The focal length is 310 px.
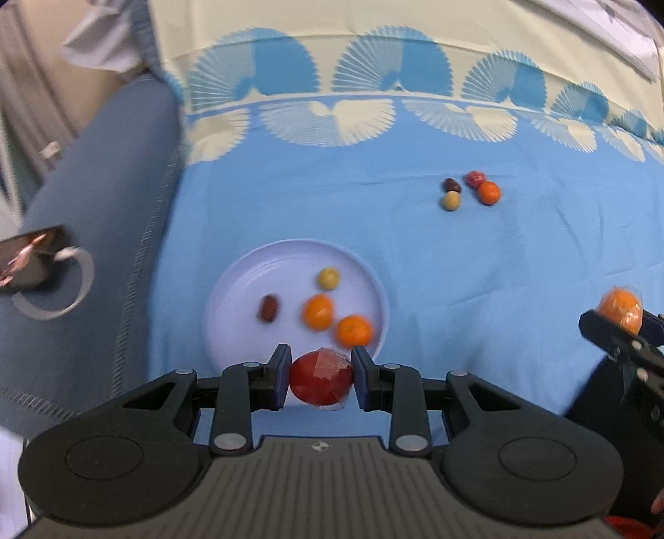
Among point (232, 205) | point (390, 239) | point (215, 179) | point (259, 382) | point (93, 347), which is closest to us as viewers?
point (259, 382)

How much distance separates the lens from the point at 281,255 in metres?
0.39

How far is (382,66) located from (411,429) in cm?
68.0

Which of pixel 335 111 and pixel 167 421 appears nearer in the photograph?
pixel 167 421

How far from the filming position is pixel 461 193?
1.465 ft

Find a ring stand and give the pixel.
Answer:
[29,265]

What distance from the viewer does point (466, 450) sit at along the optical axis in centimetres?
5.3

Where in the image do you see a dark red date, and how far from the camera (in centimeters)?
(269, 308), 34.1 centimeters

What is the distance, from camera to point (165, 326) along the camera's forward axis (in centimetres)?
34.6

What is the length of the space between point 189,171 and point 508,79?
0.76 meters

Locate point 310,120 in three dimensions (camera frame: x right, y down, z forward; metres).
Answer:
(-0.025, -0.314, 0.565)

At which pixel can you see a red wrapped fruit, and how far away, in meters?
[320,376], 0.127 meters

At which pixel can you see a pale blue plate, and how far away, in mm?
(233, 299), 359 mm

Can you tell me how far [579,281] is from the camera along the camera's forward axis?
0.34m

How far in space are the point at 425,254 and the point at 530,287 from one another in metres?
0.15

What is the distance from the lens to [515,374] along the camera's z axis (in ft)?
0.95

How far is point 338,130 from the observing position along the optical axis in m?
0.55

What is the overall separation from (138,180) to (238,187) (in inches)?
6.61

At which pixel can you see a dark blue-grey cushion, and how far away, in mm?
(104, 199), 313 mm

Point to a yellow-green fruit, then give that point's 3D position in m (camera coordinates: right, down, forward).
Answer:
(328, 278), at (0.006, 0.002, 0.356)

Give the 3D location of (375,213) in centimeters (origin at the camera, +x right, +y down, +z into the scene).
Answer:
(7.5, -9.2, 43.6)

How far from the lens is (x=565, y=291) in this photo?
0.34 metres

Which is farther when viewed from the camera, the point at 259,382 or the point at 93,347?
the point at 93,347
